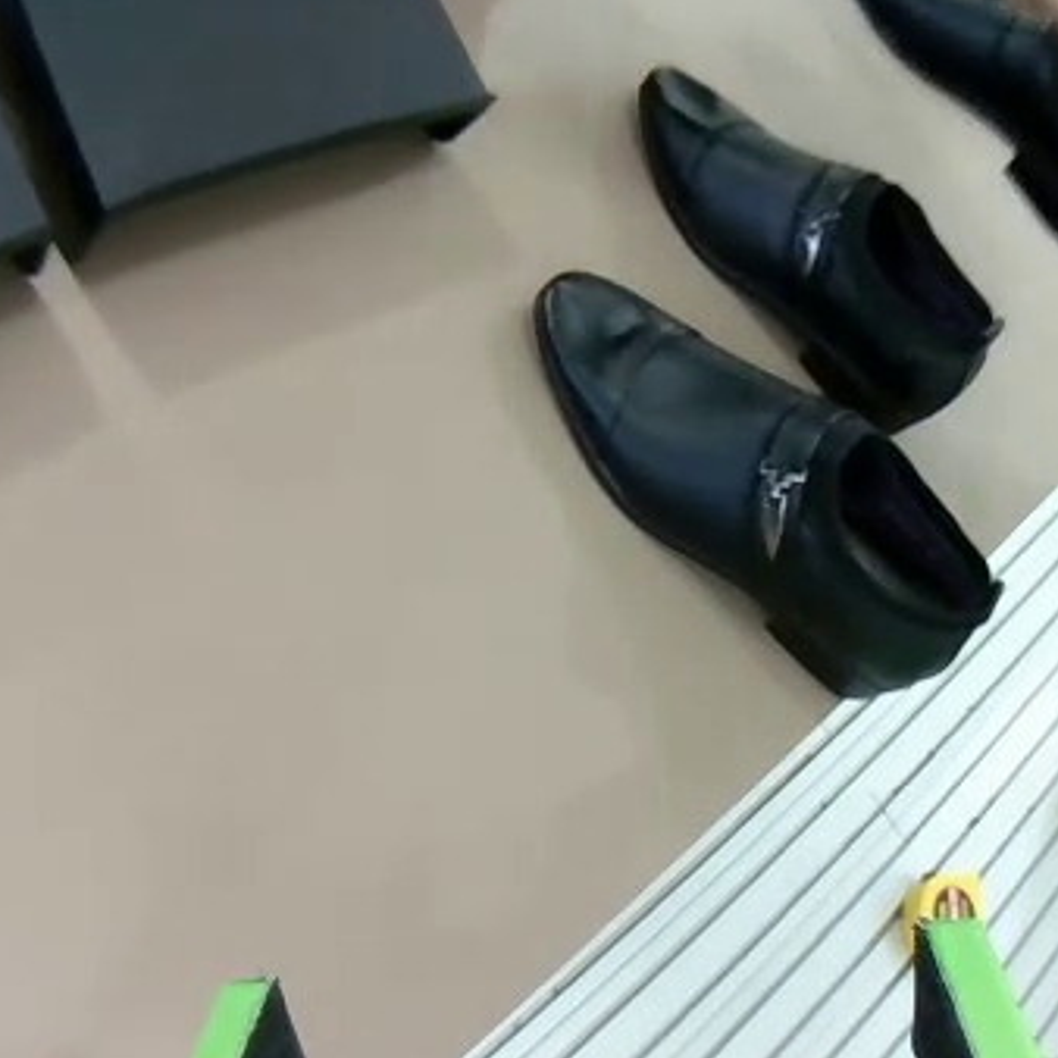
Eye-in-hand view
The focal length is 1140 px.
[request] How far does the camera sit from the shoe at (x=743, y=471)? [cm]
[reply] ~51.9 centimeters.
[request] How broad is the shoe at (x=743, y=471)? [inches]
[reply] ~3.8 inches.
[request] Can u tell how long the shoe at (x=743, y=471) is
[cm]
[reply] ~27.1 centimeters.
